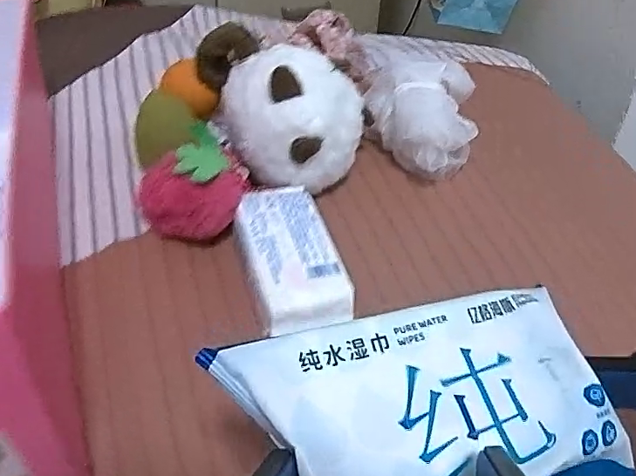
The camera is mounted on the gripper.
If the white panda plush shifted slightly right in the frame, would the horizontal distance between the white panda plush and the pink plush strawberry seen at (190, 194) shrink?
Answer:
no
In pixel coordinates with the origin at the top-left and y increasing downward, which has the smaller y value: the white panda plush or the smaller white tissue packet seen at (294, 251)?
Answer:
the white panda plush
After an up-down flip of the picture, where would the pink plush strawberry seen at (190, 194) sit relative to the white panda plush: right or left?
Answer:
left
